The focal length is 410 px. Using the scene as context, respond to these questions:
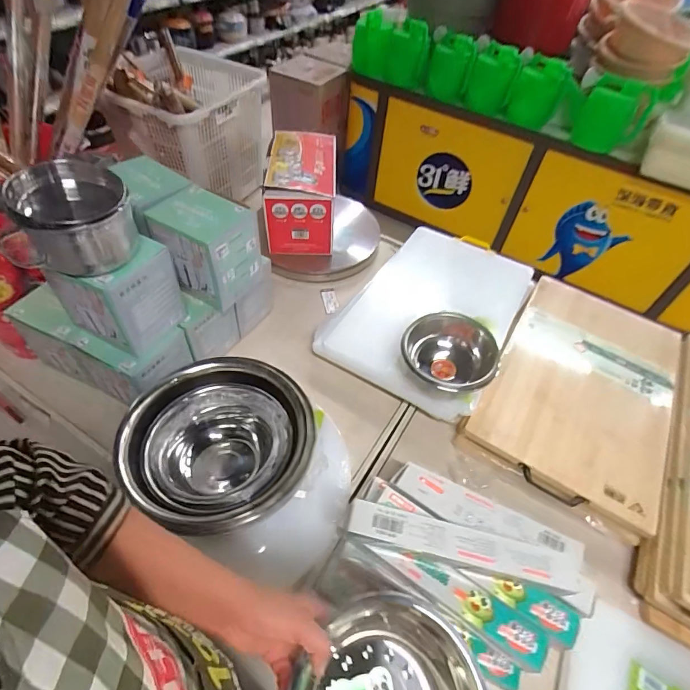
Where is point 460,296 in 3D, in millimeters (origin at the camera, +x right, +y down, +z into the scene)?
(317, -132, 1116)

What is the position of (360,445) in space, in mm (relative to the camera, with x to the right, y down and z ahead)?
(33, 204, 832)

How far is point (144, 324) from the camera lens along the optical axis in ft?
2.253

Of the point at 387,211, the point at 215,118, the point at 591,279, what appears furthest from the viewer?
the point at 387,211

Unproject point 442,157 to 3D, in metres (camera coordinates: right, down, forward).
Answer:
(0.506, -0.968, 2.112)

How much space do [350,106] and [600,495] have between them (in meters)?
2.182

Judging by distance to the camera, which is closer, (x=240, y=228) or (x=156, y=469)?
(x=156, y=469)

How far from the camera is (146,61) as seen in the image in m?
1.172

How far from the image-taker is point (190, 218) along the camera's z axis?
0.739 m

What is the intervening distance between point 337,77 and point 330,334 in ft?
6.440

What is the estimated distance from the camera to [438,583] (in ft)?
1.816

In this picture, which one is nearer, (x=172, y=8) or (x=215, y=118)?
(x=215, y=118)

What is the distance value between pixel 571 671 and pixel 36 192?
103.5 cm

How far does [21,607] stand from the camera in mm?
203

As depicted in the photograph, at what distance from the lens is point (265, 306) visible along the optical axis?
0.987m

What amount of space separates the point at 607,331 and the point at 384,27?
2023 mm

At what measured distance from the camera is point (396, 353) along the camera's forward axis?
0.889 meters

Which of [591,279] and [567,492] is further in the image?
[591,279]

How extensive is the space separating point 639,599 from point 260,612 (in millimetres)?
657

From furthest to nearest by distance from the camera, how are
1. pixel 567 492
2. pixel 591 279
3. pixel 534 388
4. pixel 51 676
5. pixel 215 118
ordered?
pixel 591 279 > pixel 215 118 > pixel 534 388 > pixel 567 492 > pixel 51 676

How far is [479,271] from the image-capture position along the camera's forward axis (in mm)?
1101

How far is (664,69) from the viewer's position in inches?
68.87

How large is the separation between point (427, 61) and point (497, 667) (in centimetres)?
241.9
